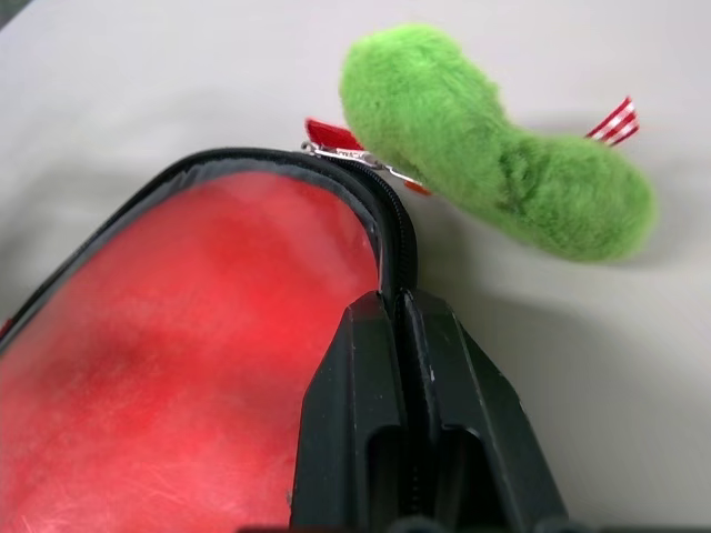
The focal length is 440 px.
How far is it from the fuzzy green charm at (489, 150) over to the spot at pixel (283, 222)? Looks like 5.9 cm.
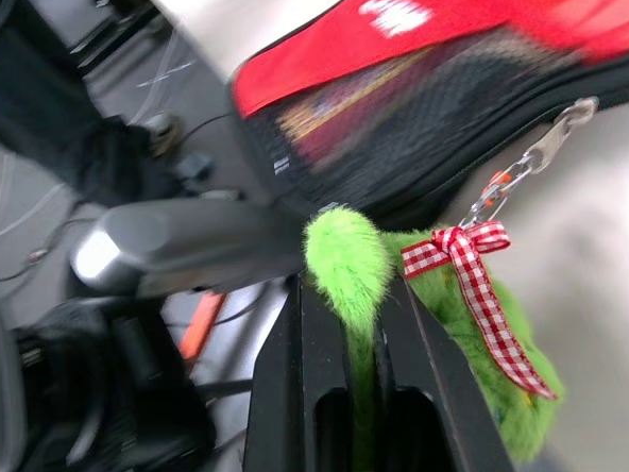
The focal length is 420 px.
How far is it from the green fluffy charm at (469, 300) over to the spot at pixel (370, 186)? Looks like 7.3 cm.
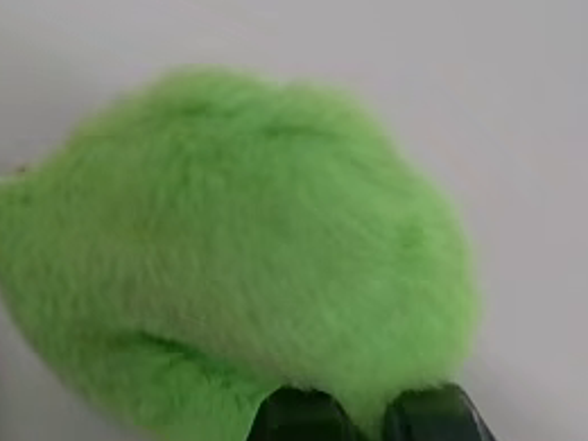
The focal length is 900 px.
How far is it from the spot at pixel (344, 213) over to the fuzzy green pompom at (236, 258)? Looks like 1.1 cm.
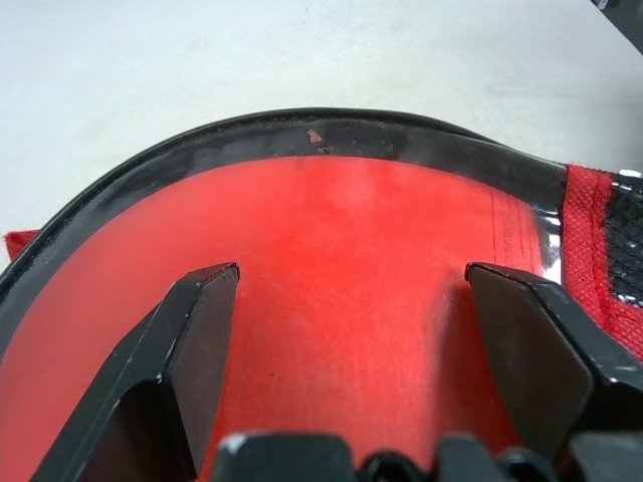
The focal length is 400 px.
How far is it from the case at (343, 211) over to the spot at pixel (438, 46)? Looks like 15.5 cm.
